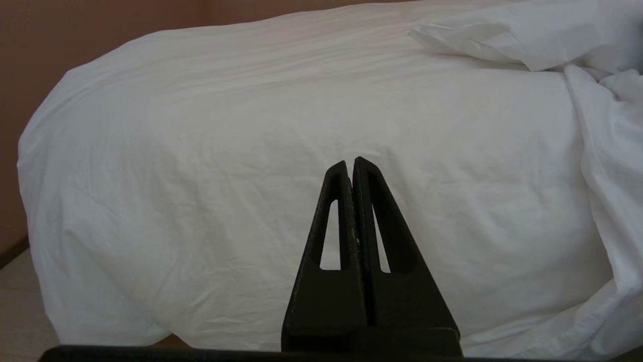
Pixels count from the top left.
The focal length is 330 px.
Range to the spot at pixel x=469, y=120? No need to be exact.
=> Around 42 cm.
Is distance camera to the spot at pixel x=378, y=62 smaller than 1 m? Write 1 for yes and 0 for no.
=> 1
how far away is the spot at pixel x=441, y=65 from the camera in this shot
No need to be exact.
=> Around 59 cm.
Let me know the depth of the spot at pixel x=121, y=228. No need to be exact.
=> Around 49 cm.
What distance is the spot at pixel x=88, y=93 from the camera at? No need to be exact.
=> Around 60 cm.
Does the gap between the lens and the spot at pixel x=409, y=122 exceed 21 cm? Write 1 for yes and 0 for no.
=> 1
